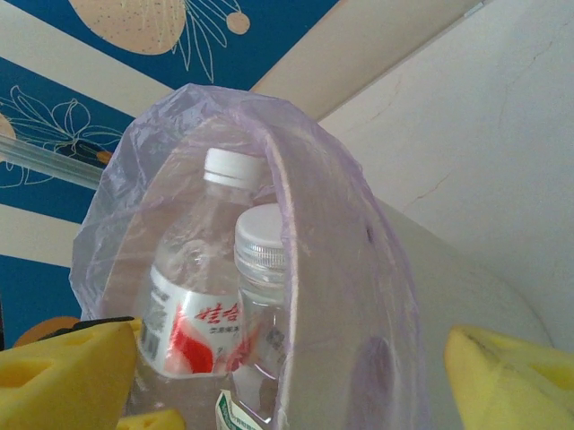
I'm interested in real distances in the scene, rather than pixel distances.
spatial distance pixel (521, 401) to pixel (500, 196)	13.6 inches
measured depth of pixel (500, 196)	14.1 inches
pixel (492, 67) range from camera	16.1 inches
greater camera distance (pixel (19, 44), pixel (521, 401))	pixel (19, 44)
